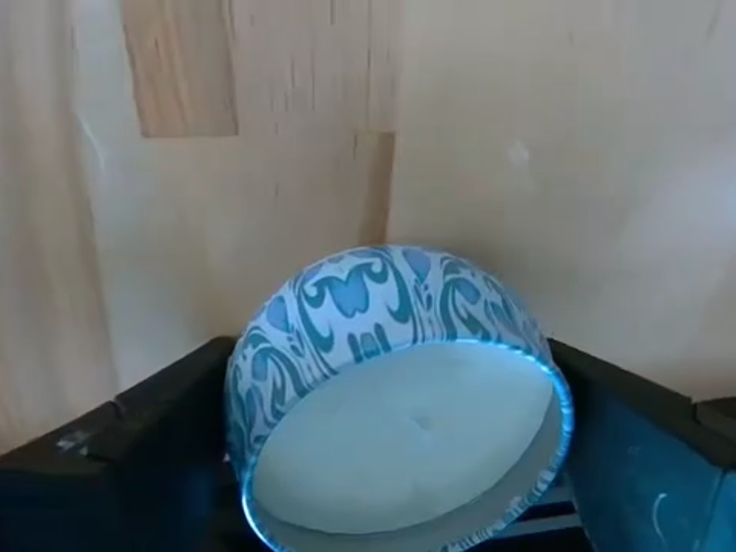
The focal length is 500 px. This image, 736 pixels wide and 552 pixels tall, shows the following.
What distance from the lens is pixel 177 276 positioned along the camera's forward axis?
0.10 meters

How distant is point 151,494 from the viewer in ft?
0.21

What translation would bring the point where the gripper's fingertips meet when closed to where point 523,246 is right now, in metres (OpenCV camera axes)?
(0.032, -0.027, 0.006)

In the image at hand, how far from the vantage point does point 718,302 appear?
0.14m

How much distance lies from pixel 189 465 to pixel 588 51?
102 millimetres

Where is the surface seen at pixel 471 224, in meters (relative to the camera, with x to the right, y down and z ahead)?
(0.022, -0.011, 0.109)

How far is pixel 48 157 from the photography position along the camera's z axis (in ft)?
0.27

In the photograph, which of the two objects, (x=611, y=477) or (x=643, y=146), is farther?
(x=643, y=146)

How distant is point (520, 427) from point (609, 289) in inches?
2.03

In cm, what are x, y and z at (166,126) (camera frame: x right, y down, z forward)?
(-3.5, -2.6, 8.4)

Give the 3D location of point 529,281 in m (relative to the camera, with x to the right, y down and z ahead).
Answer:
(0.038, 0.001, 0.121)

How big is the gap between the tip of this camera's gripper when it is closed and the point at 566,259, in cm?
5.1

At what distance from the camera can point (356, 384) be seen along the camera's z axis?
0.09 m

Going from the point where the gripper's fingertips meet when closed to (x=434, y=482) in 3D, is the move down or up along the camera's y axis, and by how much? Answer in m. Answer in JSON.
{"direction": "down", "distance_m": 0.022}

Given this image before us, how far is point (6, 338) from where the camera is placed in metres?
0.10

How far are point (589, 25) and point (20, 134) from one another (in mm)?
102

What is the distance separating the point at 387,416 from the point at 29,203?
7.5 centimetres

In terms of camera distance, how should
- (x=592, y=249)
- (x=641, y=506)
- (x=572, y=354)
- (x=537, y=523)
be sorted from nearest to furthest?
(x=641, y=506) → (x=572, y=354) → (x=592, y=249) → (x=537, y=523)

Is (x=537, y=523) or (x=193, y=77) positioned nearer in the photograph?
(x=193, y=77)

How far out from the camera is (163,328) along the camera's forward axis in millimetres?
104

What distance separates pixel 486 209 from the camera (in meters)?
0.11

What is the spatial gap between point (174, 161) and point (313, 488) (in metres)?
0.07

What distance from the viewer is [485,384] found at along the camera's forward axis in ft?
0.30

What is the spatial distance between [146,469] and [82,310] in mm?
49

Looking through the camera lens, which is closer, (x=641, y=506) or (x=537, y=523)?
(x=641, y=506)

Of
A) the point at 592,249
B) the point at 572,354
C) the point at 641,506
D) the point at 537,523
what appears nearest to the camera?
the point at 641,506

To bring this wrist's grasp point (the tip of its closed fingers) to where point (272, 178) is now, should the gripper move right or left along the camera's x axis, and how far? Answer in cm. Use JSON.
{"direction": "left", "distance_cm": 2.1}
